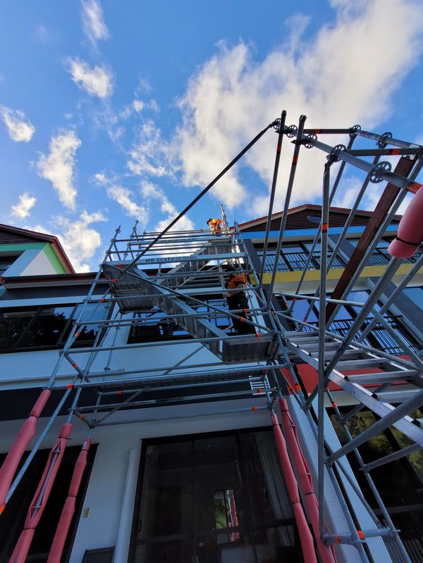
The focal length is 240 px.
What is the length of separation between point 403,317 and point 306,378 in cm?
435

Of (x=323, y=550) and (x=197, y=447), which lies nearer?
(x=323, y=550)

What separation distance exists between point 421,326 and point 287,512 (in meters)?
6.00

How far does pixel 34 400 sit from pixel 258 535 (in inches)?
196

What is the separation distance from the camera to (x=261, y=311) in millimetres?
4543

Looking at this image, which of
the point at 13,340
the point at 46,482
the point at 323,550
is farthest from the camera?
the point at 13,340

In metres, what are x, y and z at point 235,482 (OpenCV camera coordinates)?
(0.51, 4.20, 5.09)

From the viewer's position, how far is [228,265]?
6.70 metres

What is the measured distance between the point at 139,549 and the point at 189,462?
1.51 metres

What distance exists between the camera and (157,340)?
21.3 feet

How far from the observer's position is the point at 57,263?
12.9 meters

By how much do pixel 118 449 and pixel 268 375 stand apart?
3.66 m

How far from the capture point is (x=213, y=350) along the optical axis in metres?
4.39

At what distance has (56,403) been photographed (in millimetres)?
4781

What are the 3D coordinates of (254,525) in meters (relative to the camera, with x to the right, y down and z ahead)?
(0.82, 4.60, 4.59)

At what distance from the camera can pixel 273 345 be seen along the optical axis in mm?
4082

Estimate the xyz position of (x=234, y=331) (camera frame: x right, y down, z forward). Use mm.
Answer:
(620, 1344, 6598)

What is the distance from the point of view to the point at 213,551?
4.35 m

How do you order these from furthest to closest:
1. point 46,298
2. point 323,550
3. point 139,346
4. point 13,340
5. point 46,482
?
point 46,298 > point 13,340 > point 139,346 > point 46,482 > point 323,550

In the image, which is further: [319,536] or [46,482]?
[46,482]

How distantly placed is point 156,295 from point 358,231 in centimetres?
1106

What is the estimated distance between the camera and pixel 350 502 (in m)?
4.08

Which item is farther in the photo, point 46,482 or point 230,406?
point 230,406
